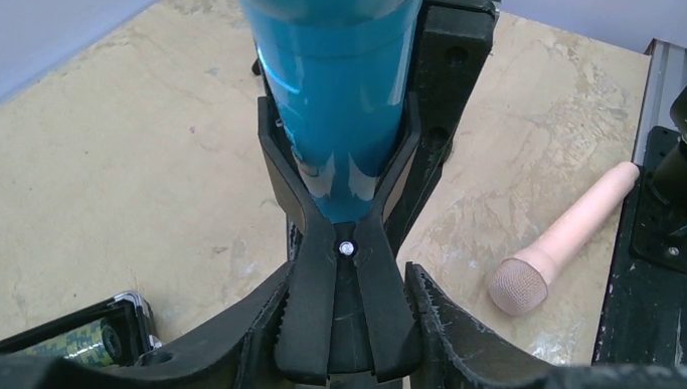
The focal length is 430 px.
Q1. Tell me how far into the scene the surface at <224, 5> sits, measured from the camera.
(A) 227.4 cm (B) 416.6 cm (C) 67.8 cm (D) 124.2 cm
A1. C

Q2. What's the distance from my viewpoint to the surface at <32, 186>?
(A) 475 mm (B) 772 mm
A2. A

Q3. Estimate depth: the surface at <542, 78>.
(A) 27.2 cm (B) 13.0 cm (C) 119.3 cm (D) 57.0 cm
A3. D

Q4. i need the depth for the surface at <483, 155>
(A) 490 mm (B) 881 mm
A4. A

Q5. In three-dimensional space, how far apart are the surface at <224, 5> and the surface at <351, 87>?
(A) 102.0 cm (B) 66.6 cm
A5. B

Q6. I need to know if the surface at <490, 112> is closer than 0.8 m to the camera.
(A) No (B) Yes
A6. B

